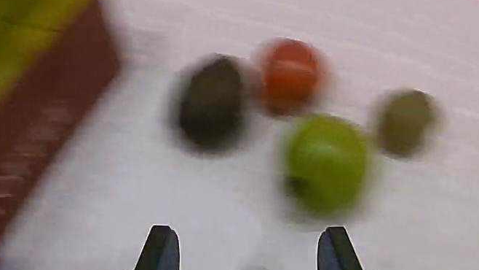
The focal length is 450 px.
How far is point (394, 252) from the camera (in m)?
0.152
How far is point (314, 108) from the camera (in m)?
0.196
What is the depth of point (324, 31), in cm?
22.8
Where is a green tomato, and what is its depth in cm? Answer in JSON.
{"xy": [328, 155], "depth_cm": 14.6}
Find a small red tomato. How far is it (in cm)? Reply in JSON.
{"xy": [292, 70], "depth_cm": 18.2}
